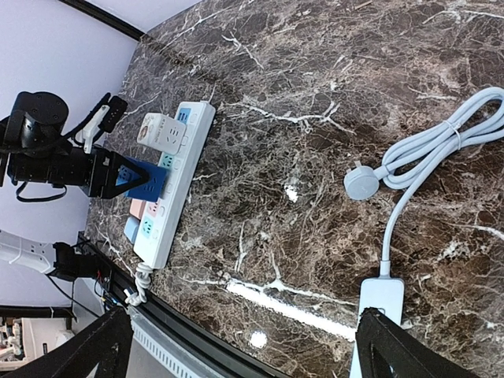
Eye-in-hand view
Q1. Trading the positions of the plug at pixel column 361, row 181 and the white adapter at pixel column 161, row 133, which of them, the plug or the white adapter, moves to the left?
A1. the plug

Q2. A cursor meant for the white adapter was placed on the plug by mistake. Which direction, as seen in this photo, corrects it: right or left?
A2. left

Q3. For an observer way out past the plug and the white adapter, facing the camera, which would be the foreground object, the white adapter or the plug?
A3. the white adapter

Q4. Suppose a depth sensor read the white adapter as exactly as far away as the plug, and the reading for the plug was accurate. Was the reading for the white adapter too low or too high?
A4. too low

